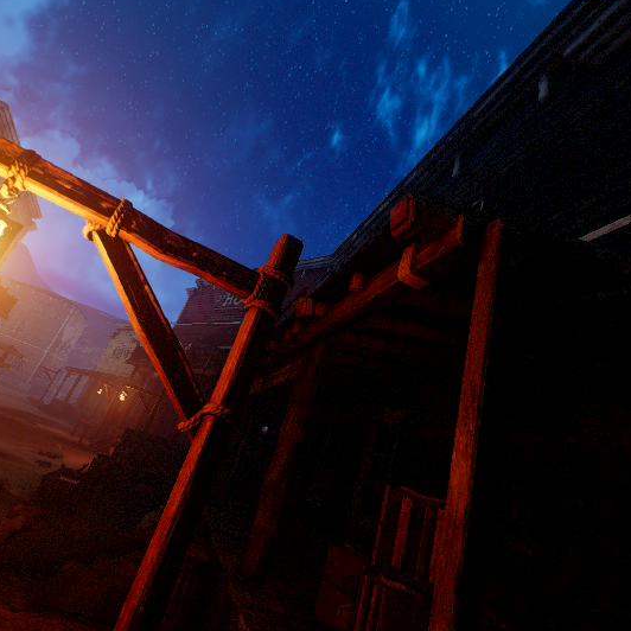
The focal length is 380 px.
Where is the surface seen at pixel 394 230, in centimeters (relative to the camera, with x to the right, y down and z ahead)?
(46, -51, 224)

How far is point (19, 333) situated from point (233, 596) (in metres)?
52.4

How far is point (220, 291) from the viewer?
2752 centimetres

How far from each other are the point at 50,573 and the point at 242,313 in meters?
19.5

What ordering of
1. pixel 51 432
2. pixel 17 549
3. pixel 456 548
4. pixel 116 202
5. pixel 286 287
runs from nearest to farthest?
pixel 456 548 < pixel 116 202 < pixel 286 287 < pixel 17 549 < pixel 51 432

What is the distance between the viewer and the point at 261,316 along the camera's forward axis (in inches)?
85.9

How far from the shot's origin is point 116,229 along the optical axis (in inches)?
74.4

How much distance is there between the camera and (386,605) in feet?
8.81

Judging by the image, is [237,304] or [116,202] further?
[237,304]

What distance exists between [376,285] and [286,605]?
307cm

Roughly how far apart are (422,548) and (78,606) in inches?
151

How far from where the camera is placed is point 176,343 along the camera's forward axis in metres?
2.06

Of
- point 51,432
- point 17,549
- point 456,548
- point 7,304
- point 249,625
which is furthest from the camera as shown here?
point 7,304

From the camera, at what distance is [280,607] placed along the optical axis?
3563mm

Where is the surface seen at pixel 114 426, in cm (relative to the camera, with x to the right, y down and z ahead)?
(-1203, 652, 2252)

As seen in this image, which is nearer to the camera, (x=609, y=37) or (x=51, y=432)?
(x=609, y=37)

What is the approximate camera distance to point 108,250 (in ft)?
6.45

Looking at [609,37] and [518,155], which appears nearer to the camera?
[609,37]

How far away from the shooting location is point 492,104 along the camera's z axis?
659 centimetres

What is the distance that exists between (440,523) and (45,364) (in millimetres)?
54091

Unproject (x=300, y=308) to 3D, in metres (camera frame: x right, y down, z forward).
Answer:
(-0.16, -0.08, 3.88)

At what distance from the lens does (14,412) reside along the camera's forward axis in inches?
833

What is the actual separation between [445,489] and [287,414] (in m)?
1.95
